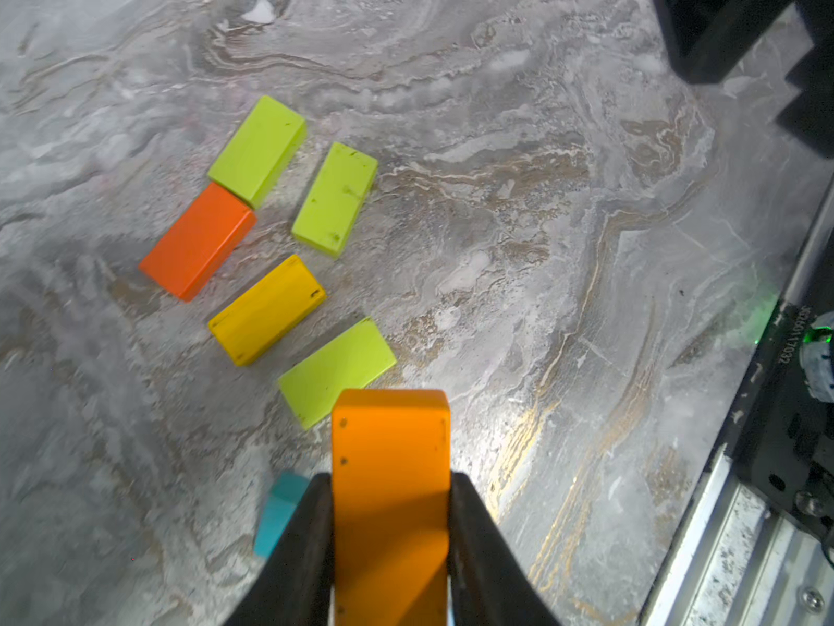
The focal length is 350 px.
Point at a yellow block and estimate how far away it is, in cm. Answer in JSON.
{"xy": [267, 309], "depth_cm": 19.1}
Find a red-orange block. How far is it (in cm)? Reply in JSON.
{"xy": [198, 241], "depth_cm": 19.4}
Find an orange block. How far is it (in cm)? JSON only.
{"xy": [391, 433], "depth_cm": 8.1}
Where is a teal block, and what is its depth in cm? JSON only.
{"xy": [280, 509], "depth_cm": 17.7}
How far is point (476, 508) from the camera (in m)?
0.08
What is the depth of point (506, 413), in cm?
20.7
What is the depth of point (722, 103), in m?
0.26
